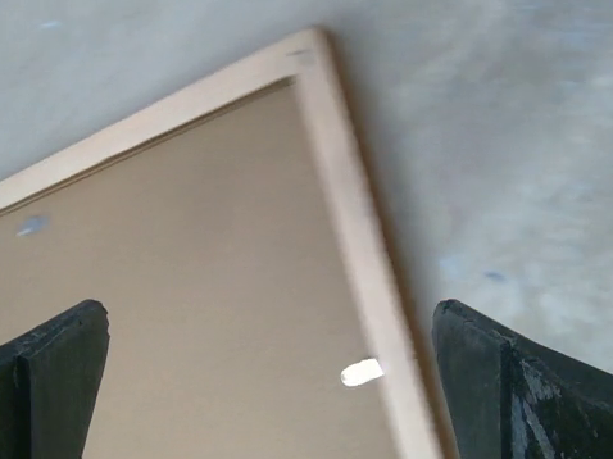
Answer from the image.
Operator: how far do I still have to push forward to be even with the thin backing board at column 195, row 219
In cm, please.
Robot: 10.2 cm.
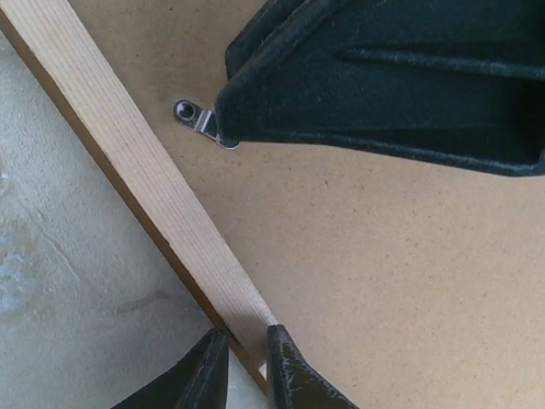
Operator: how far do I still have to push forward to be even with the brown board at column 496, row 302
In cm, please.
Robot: 5.0 cm.
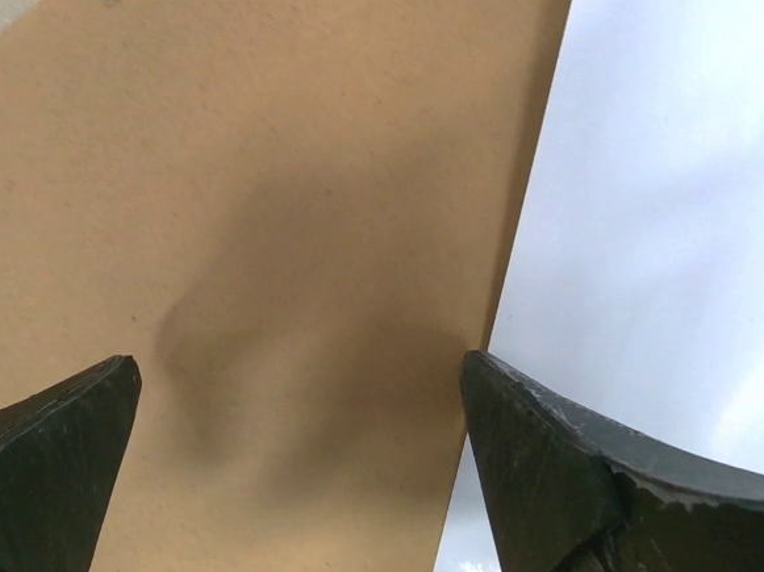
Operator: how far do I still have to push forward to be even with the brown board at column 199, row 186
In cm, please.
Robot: 4.2 cm.
